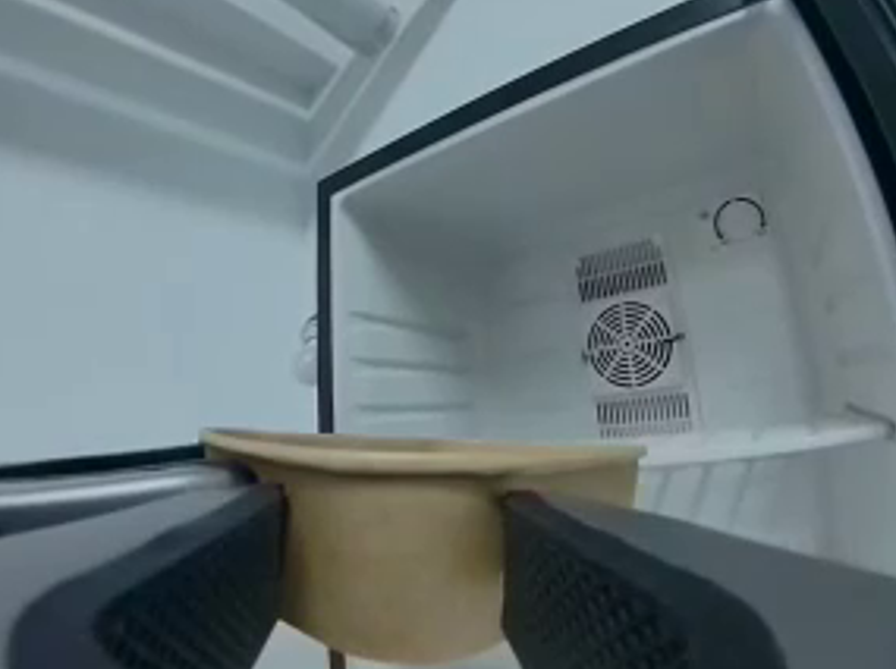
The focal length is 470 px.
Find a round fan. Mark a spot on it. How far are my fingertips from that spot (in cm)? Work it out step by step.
Where the fingertips would meet: pixel (372, 494), depth: about 10.7 cm
Round fan: pixel (633, 340), depth: about 42.4 cm
Ahead = object depth - fingertip depth = 42.4 - 10.7 = 31.7 cm
Right of the fingertips: about 22.8 cm
Down from the fingertips: about 1.3 cm
Distance = sqrt(ahead^2 + right^2 + down^2) = sqrt(31.7^2 + 22.8^2 + 1.3^2) = 39.1 cm
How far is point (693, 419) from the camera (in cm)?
37.4
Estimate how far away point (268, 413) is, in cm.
92.4
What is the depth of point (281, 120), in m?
1.16
